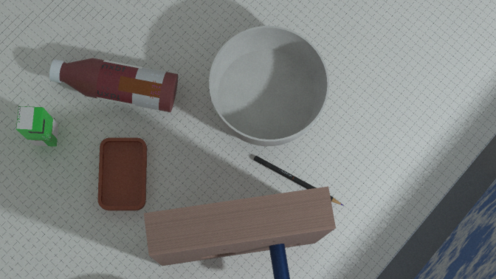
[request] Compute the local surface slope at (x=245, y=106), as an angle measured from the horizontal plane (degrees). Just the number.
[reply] 0
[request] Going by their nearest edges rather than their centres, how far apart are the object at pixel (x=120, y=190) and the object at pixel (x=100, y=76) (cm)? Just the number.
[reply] 4.1
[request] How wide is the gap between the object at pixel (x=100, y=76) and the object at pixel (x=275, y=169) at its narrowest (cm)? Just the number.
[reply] 12.8
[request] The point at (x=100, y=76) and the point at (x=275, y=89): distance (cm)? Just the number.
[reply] 23.7
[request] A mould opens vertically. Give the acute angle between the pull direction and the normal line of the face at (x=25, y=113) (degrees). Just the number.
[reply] 0
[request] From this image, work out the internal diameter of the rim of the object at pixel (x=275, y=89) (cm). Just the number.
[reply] 14.9
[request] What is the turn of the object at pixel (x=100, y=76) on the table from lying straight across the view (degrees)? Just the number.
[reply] 11
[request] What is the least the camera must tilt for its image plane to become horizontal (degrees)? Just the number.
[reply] 12
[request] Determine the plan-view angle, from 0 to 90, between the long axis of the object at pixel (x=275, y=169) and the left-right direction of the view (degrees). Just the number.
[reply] 28
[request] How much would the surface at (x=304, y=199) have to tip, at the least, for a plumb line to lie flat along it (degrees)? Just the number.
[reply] 90
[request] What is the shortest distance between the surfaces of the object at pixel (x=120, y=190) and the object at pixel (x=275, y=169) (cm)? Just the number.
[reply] 14.3
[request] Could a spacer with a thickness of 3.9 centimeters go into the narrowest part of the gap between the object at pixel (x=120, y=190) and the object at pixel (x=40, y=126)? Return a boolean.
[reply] True
